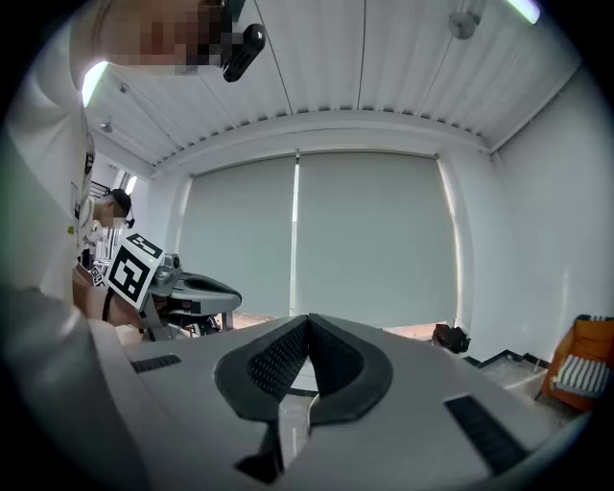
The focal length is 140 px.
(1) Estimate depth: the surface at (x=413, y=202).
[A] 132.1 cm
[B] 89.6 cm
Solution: A
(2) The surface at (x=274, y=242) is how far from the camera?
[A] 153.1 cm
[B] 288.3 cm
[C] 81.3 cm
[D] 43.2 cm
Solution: A
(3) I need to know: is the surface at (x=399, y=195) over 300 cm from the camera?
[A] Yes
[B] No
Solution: B
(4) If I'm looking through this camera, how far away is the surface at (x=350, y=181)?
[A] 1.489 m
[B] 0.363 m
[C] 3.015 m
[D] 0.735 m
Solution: A
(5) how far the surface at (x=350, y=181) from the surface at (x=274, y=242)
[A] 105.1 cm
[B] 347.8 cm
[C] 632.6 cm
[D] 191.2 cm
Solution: A
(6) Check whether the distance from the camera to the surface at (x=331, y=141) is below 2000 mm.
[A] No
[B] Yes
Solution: B
